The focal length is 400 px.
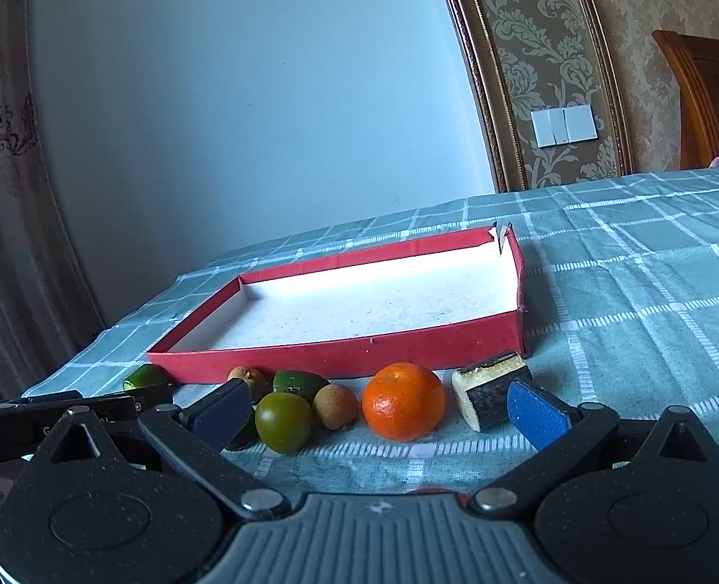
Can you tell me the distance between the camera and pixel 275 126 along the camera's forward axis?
2.973 feet

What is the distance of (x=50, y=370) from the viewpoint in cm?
86.6

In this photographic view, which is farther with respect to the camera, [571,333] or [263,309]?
[263,309]

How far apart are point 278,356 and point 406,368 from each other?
0.335ft

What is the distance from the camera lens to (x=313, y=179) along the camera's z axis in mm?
948

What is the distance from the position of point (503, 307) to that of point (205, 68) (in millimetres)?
956

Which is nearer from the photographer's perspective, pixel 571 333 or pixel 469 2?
pixel 571 333

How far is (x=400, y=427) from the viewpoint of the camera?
0.622 ft

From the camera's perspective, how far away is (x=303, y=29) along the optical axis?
0.816 metres

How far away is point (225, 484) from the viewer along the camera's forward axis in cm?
6.2

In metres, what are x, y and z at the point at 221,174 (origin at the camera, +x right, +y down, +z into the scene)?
(-0.355, -0.299, 0.950)

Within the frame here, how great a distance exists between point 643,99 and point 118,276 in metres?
1.602

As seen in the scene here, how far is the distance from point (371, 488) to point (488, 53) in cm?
90.0

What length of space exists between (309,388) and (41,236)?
1158 millimetres

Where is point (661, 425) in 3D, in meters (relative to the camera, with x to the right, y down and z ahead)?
(0.066, 0.030, 0.066)

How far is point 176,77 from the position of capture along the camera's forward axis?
34.00 inches

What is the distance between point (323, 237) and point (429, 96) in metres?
0.455

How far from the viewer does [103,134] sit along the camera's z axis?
0.908 metres

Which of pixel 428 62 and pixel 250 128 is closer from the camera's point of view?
pixel 428 62

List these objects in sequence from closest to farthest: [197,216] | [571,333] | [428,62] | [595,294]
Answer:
[571,333] < [595,294] < [428,62] < [197,216]

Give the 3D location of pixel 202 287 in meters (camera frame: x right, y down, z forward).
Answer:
(-0.263, -0.007, 0.634)

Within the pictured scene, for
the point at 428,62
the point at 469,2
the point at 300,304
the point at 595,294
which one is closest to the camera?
the point at 595,294

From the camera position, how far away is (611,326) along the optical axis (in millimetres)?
228
